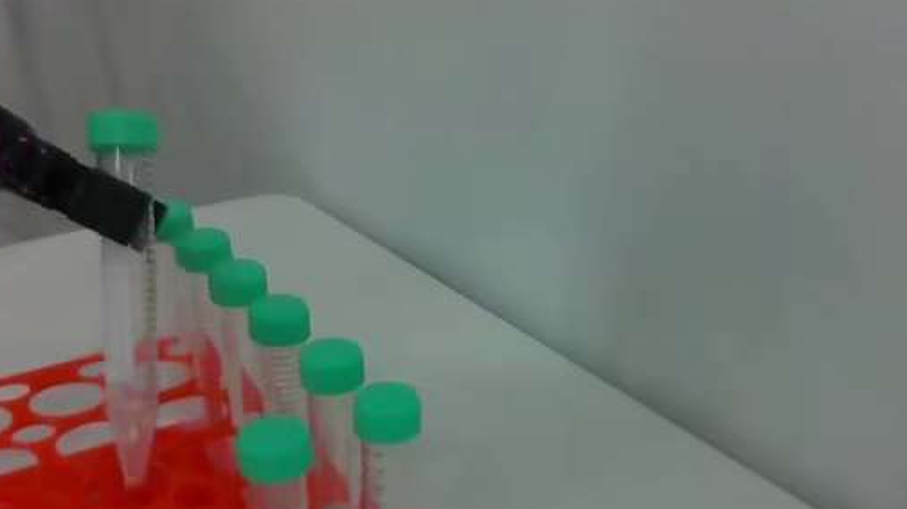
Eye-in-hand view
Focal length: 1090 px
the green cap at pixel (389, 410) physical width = 2.0 cm.
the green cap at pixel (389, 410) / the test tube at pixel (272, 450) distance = 3.9 cm.
